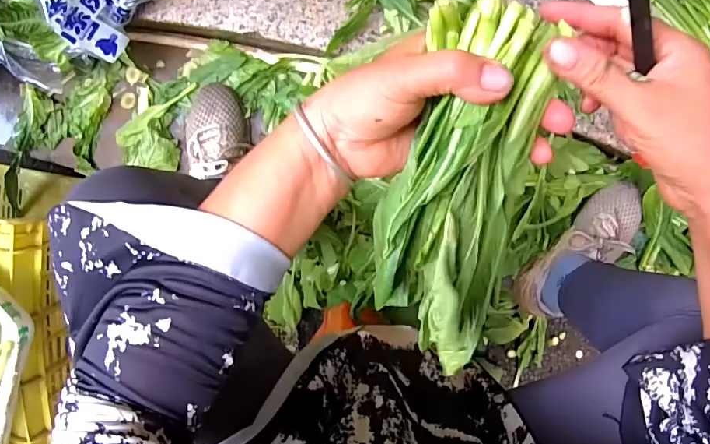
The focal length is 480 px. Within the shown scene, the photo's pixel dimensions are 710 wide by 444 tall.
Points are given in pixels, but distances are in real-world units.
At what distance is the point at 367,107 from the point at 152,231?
13.6 cm

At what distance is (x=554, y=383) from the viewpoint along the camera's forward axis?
38.8cm

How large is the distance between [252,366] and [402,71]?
243mm

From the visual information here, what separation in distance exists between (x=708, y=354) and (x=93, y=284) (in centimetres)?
37.6

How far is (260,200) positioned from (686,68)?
223mm

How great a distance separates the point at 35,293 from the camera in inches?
18.84

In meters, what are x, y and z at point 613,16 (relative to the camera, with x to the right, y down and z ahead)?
(0.128, -0.111, 0.205)

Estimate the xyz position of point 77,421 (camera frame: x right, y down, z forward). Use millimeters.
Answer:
(-153, 99, 208)

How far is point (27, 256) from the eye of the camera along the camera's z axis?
18.08 inches

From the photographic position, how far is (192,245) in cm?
24.5

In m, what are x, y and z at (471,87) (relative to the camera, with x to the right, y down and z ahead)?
(0.050, -0.061, 0.204)

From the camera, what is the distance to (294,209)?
10.30 inches

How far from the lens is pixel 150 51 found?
71.5 cm

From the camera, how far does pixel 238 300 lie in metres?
0.250

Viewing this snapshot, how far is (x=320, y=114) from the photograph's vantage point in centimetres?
24.8

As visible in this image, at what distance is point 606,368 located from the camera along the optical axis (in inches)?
13.54

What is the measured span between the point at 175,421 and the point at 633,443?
0.324m
